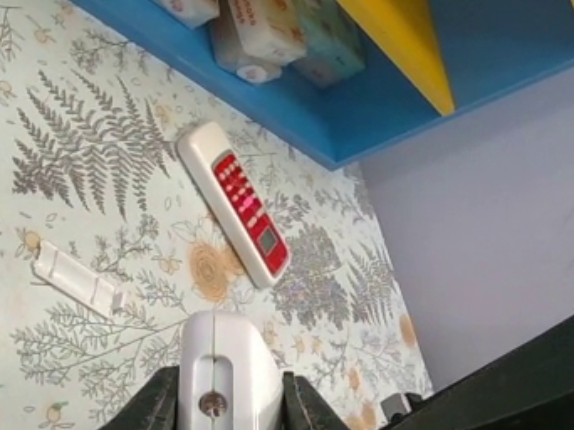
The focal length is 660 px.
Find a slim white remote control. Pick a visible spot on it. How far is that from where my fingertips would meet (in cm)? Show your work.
Where the fingertips would meet: pixel (234, 388), depth: about 14.9 cm
Slim white remote control: pixel (207, 155), depth: about 48.7 cm
Forward = object depth - fingertip depth = 48.7 - 14.9 = 33.8 cm
Right of the fingertips: about -2.3 cm
Down from the fingertips: about -13.1 cm
Total distance = sqrt(forward^2 + right^2 + down^2) = sqrt(33.8^2 + (-2.3)^2 + (-13.1)^2) = 36.3 cm
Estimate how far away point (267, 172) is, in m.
0.59
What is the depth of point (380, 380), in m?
0.67
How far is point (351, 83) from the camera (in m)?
0.70
